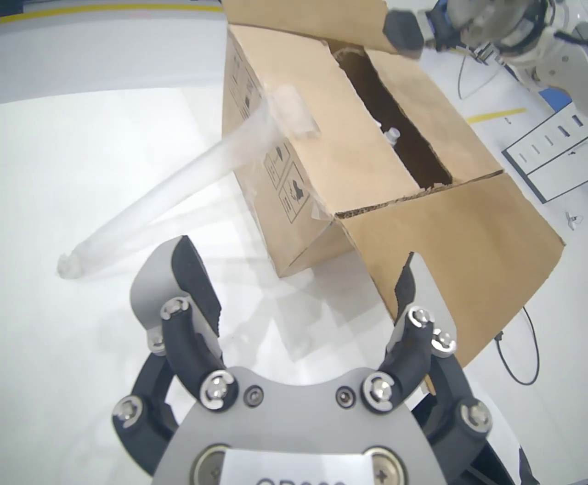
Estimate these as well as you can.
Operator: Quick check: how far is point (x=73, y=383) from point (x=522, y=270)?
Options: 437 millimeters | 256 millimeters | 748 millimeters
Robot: 437 millimeters
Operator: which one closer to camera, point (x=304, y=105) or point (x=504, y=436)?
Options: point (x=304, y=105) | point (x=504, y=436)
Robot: point (x=304, y=105)
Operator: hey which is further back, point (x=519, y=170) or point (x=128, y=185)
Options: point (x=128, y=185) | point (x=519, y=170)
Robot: point (x=519, y=170)
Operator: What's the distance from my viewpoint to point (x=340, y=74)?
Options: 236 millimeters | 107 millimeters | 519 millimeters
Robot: 236 millimeters
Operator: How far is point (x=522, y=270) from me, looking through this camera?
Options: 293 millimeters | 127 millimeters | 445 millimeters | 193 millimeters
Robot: 193 millimeters
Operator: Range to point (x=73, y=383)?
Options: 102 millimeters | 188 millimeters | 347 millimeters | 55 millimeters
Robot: 188 millimeters
